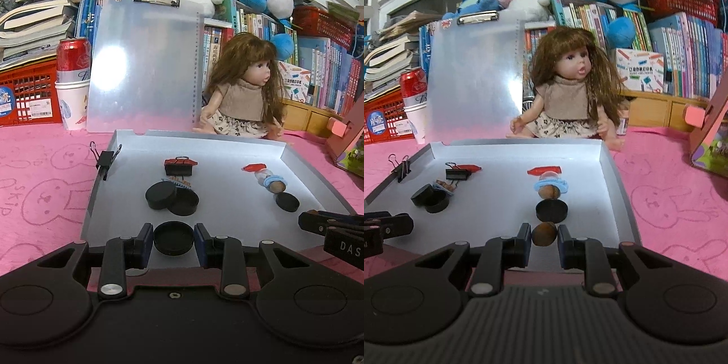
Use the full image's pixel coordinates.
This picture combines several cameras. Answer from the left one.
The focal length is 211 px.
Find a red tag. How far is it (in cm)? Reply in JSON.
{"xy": [181, 162], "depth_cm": 27.5}
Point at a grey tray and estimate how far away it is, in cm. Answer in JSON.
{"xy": [314, 172], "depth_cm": 27.5}
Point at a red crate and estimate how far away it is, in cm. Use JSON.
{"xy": [7, 99], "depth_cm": 35.8}
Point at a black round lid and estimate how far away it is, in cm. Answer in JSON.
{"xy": [174, 238], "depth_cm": 16.3}
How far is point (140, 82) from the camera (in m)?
0.373
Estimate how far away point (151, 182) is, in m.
0.251
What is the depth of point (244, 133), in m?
0.412
